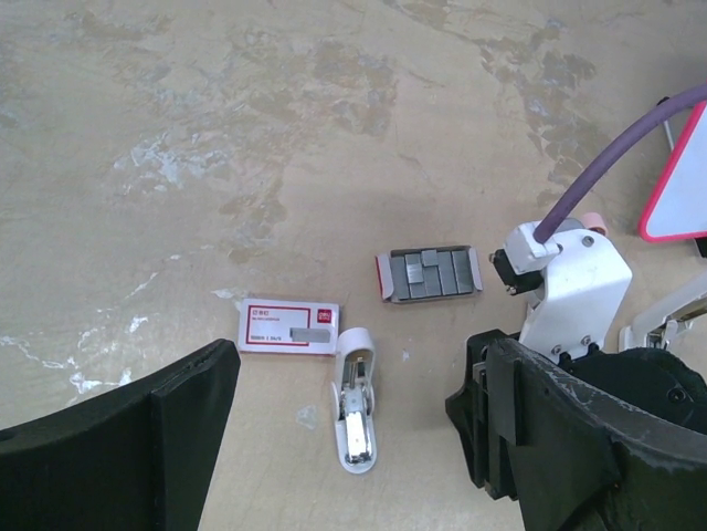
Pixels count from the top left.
| the point at [292, 460] distance from lens | 33.3 cm |
| extra camera distance the point at [618, 212] compared to the point at [592, 444] | 35.2 cm |
| distance between the point at [592, 444] and the point at [618, 212] | 41.7 cm |
| depth at the point at [556, 152] | 42.8 cm |
